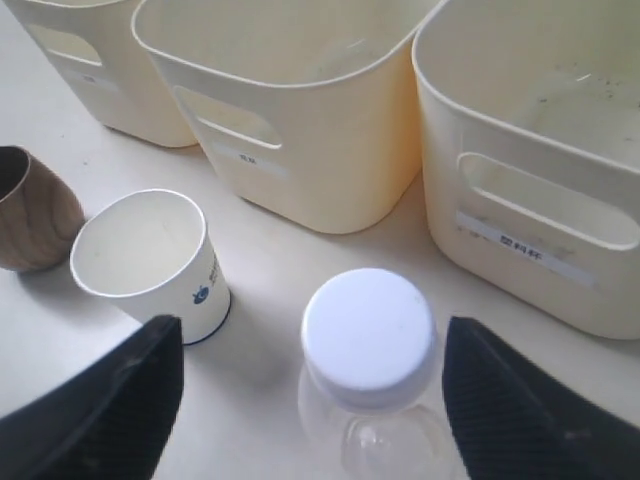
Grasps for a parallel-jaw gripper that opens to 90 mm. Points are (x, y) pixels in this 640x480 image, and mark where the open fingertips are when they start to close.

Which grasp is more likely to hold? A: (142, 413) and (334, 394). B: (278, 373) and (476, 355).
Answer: B

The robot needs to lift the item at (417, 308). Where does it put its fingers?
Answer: [[284, 384], [466, 347]]

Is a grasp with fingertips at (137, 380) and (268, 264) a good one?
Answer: No

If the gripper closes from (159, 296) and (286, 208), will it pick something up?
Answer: No

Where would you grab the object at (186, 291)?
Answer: [[91, 317], [222, 222]]

